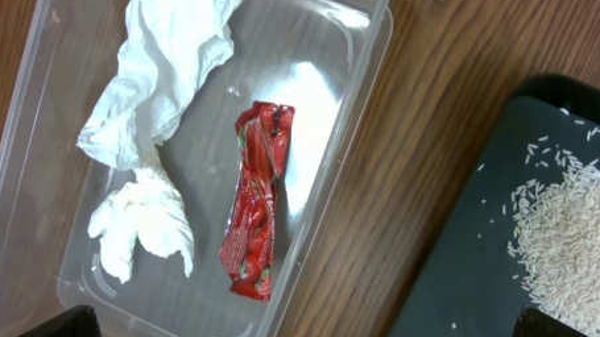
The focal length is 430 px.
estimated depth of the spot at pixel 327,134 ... 0.32m
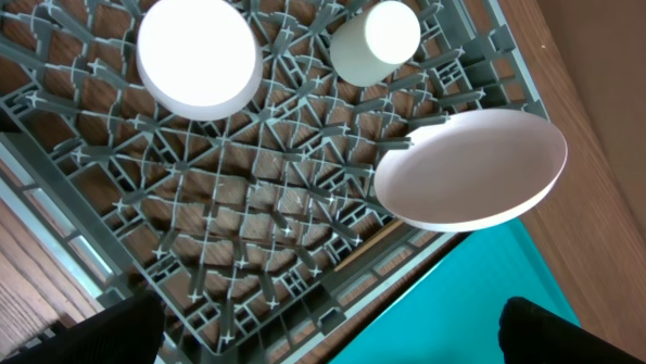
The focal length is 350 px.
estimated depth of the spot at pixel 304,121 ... 0.42m
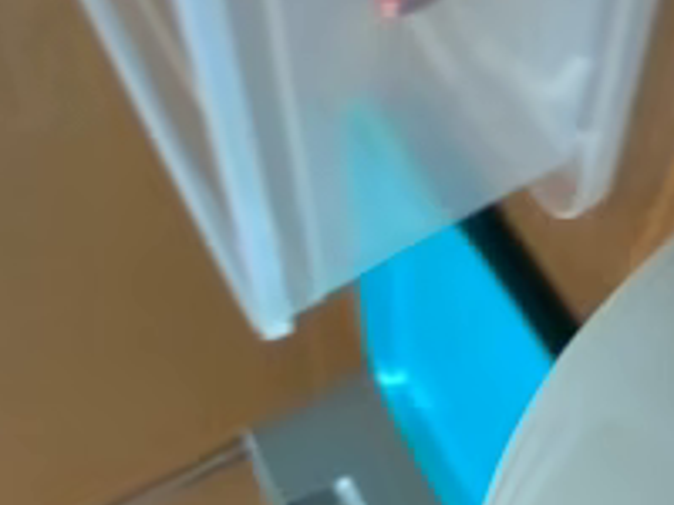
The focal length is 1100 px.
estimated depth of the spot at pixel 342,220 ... 0.27m
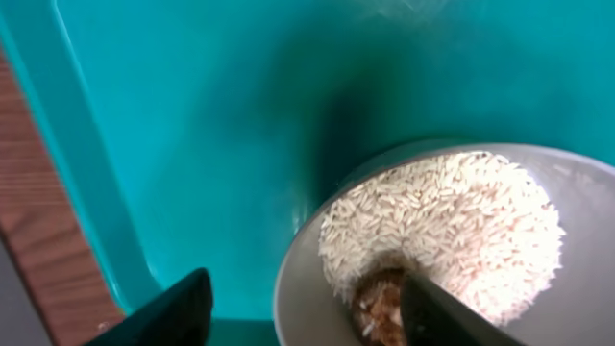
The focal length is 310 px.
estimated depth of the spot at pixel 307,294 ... 0.13m
